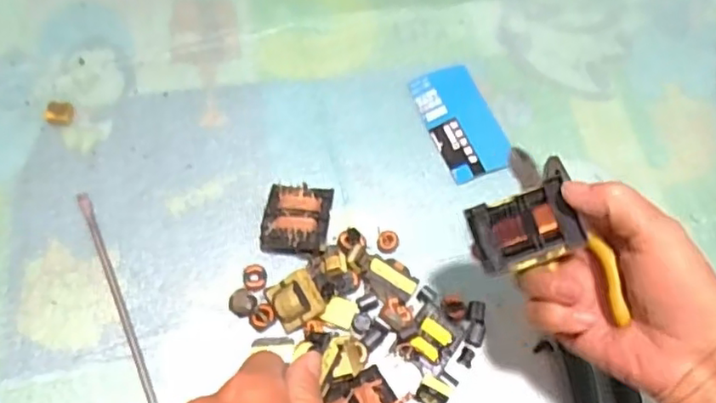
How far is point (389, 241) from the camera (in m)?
0.489
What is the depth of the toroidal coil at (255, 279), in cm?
47.5
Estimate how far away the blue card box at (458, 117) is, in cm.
54.0
